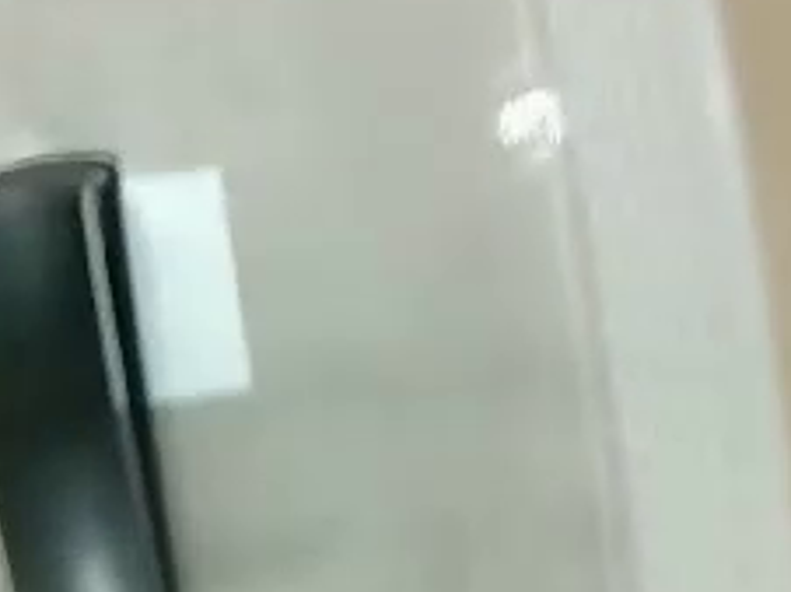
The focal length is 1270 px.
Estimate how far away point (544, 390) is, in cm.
28.3
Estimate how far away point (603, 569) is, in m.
0.29
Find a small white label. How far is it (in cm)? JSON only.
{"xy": [176, 208], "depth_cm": 27.9}
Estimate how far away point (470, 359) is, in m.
0.28
